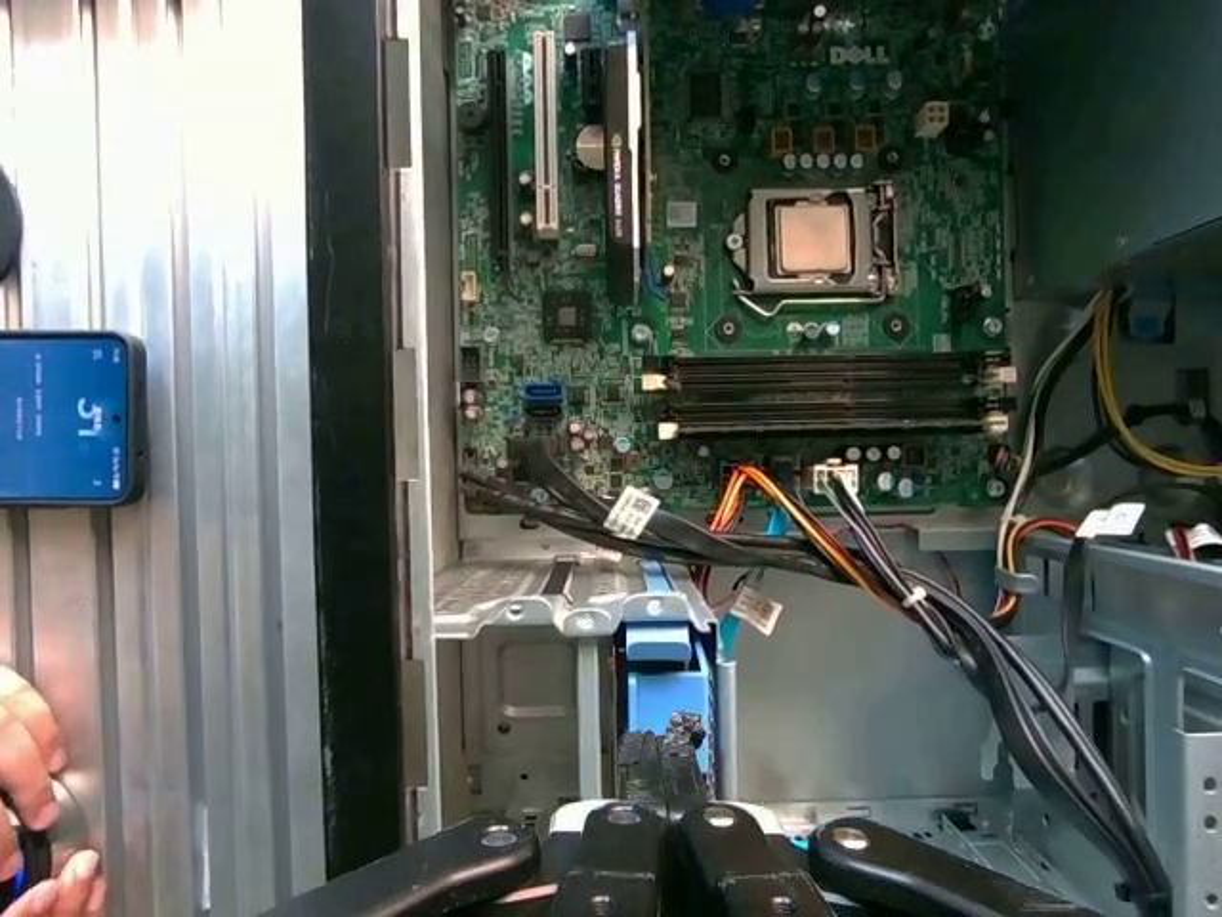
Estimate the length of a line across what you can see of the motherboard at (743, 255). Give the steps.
Physical size ≈ 24.4 cm
Edges: (459, 255), (1005, 255)
Apparent size = 1005 − 459 = 546 px
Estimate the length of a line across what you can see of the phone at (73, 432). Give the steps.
Physical size ≈ 7.8 cm
Edges: (73, 333), (73, 505)
Apparent size = 505 − 333 = 172 px
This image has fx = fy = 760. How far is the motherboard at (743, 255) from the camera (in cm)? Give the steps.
Distance from the camera = focal length × physical size ÷ apparent size = 760 × 24.4 ÷ 546 = 34.0 cm
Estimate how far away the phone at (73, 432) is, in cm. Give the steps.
Distance from the camera = focal length × physical size ÷ apparent size = 760 × 7.8 ÷ 172 = 34.5 cm
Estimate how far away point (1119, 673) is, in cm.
33.1
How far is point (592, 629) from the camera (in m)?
0.195
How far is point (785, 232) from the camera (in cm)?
33.0
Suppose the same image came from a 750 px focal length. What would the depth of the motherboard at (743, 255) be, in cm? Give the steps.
Distance from the camera = focal length × physical size ÷ apparent size = 750 × 24.4 ÷ 546 = 33.5 cm
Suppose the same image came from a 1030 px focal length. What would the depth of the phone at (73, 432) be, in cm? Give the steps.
Distance from the camera = focal length × physical size ÷ apparent size = 1030 × 7.8 ÷ 172 = 46.7 cm
